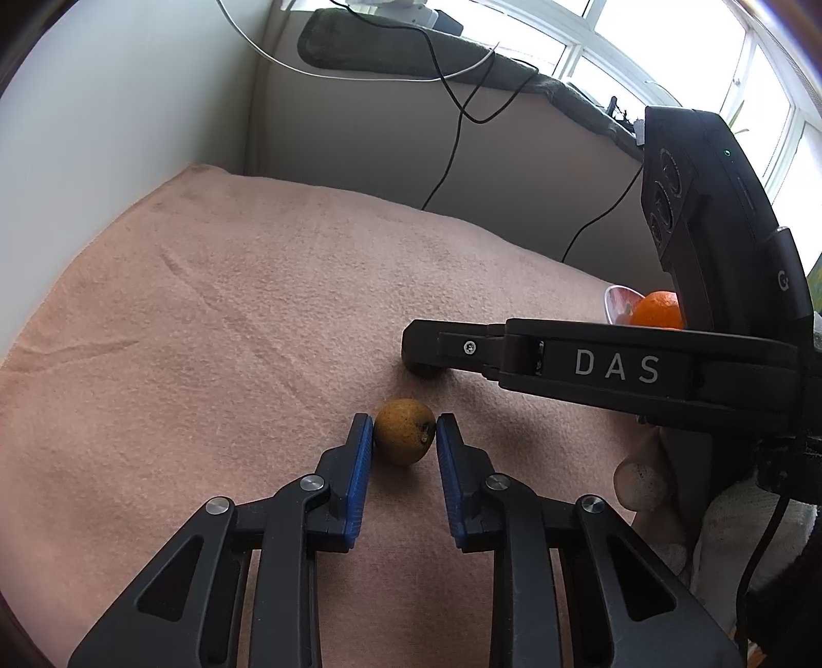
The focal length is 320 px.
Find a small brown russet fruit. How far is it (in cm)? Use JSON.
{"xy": [405, 431], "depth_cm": 11.3}
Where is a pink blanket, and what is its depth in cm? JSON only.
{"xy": [231, 318], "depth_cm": 14.2}
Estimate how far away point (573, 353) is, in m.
0.065
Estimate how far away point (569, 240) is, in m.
0.436
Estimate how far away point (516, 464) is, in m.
0.138
